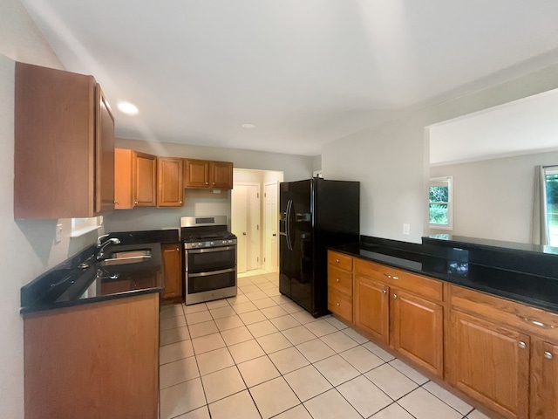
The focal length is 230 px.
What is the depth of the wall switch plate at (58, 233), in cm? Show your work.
Opposite edges: (59, 223), (58, 243)
Actual size ~ 13.6 cm
Apparent size = sqrt((59 - 58)**2 + (243 - 223)**2) = 20 px
Distance = focal length * actual size / apparent size = 230 * 13.6 / 20 = 156.4 cm
